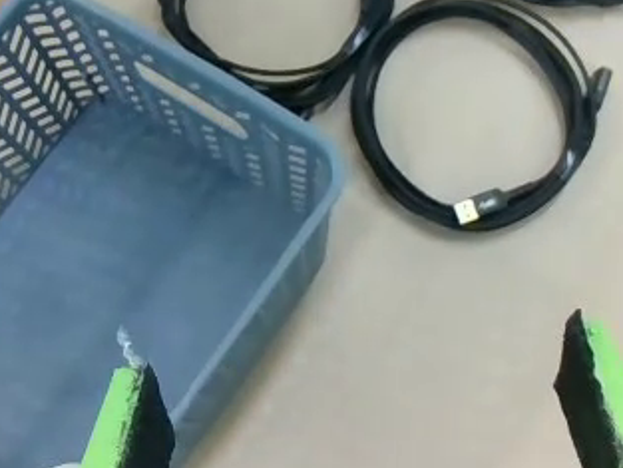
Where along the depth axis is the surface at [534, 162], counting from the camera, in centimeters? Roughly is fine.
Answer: 46 cm
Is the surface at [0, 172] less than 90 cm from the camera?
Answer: Yes
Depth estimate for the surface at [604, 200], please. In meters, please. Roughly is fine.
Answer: 0.45 m
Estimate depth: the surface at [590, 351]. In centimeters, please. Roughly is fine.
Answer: 13 cm
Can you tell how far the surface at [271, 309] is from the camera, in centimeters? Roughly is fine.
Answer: 36 cm
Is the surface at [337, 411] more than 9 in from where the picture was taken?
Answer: Yes
